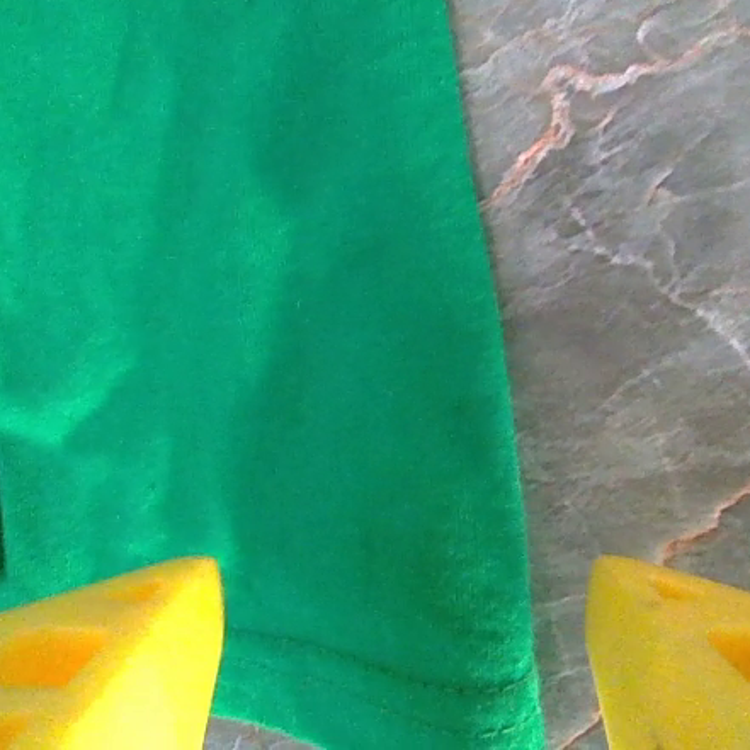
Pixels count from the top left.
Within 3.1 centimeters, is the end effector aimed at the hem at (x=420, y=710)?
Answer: No
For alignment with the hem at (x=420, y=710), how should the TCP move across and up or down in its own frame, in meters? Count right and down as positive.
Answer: [0.003, 0.044]
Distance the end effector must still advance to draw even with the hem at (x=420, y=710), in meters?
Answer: 0.011
